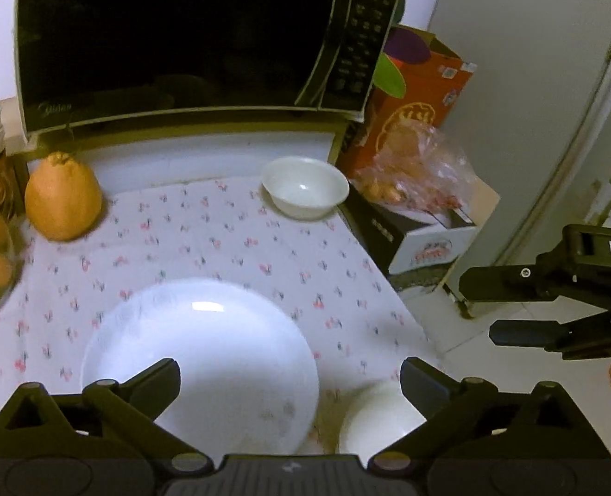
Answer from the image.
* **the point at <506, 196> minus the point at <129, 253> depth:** 33.2 centimetres
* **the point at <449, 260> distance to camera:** 77.2 centimetres
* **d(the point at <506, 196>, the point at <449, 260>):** 20.8 centimetres
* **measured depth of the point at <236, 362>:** 26.0 centimetres
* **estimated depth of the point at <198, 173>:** 46.6 centimetres
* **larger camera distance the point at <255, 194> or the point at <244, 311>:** the point at <255, 194>
